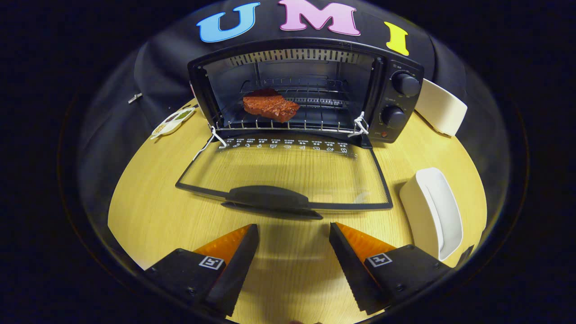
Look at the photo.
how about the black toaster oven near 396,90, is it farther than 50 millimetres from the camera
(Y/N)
Y
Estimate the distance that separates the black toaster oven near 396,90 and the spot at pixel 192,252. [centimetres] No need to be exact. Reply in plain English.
Between the black toaster oven near 396,90 and the spot at pixel 192,252, the distance is 28 centimetres.
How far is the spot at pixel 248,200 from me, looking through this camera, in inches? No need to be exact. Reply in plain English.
The camera sees the spot at pixel 248,200 at a depth of 6 inches.
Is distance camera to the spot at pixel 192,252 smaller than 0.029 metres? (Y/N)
N
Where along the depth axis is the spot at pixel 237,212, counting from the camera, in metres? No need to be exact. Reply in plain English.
Along the camera's viewing axis, the spot at pixel 237,212 is 0.18 metres out.
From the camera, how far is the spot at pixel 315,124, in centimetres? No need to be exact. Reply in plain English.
The spot at pixel 315,124 is at a depth of 22 centimetres.
